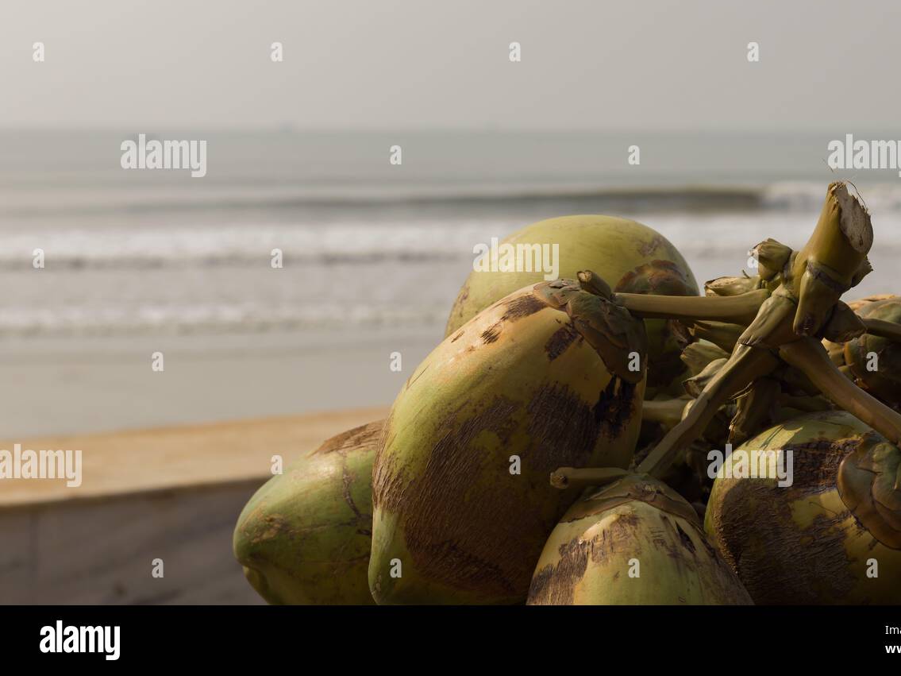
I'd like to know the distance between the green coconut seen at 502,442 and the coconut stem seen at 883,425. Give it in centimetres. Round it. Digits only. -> 23
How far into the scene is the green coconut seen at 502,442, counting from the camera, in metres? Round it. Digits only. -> 1.02
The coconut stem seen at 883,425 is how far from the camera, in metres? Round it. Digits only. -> 1.00
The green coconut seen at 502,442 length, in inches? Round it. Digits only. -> 9
